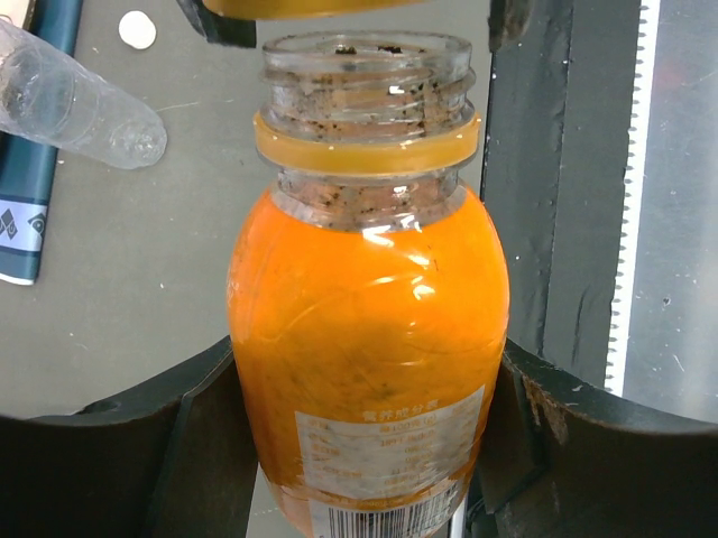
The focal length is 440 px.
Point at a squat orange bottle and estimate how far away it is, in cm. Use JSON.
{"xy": [367, 286], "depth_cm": 7.1}
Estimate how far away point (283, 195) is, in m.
0.077
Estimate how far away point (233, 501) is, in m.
0.102
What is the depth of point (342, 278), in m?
0.071
